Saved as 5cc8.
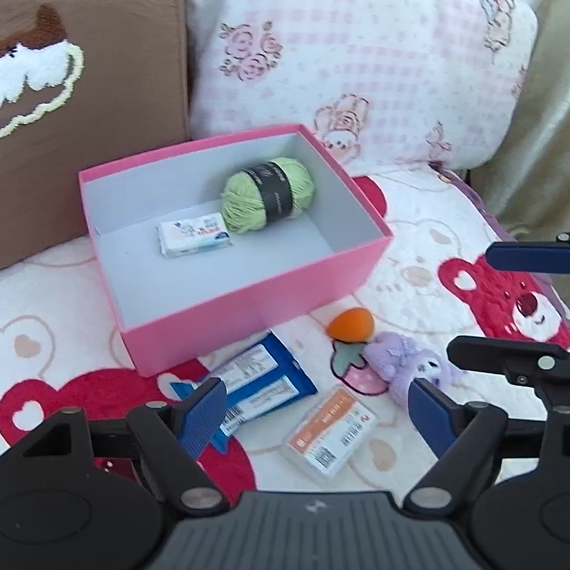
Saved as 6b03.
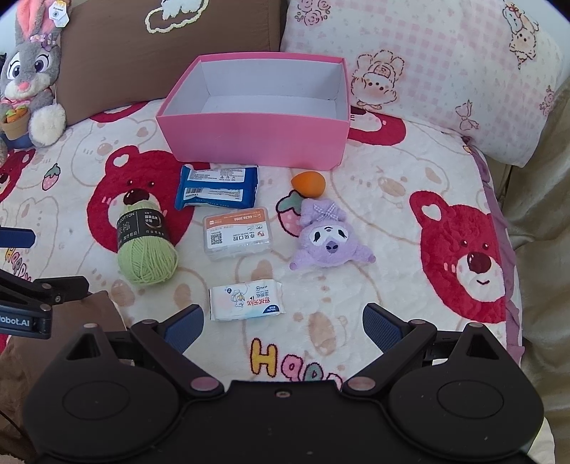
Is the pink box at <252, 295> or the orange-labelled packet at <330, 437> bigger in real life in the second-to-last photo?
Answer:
The pink box
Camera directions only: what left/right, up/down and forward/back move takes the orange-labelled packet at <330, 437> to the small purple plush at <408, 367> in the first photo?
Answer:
86mm to the right, 56mm up, 55mm forward
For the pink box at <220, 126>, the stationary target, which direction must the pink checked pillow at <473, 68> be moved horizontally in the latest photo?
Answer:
Left
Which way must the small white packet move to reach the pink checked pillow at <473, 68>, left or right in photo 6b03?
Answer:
Right
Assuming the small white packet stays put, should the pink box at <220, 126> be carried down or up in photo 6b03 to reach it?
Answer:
Down
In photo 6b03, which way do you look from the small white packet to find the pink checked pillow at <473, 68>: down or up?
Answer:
Up
